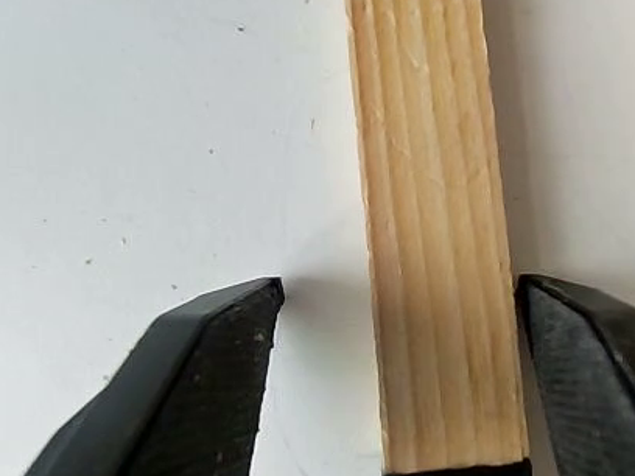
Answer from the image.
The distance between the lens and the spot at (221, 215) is 0.110 m.
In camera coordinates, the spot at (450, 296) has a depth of 0.087 m.
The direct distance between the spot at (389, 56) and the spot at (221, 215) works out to 0.050 m.
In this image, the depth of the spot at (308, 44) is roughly 0.111 m.
